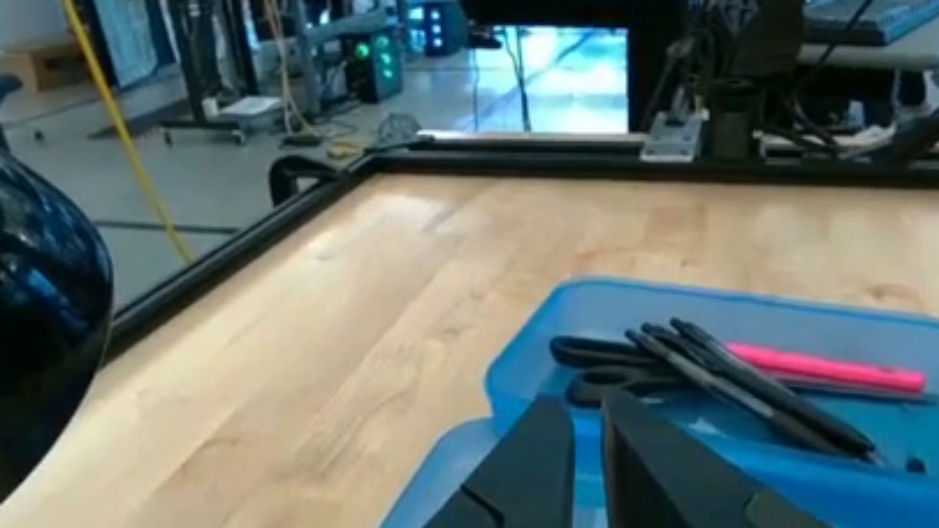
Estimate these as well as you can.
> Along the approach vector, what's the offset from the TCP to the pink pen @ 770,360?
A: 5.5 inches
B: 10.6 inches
B: 10.6 inches
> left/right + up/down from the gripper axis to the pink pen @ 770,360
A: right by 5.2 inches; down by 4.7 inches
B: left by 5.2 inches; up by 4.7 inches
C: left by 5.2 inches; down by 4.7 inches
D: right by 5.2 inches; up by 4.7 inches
A: right by 5.2 inches; down by 4.7 inches
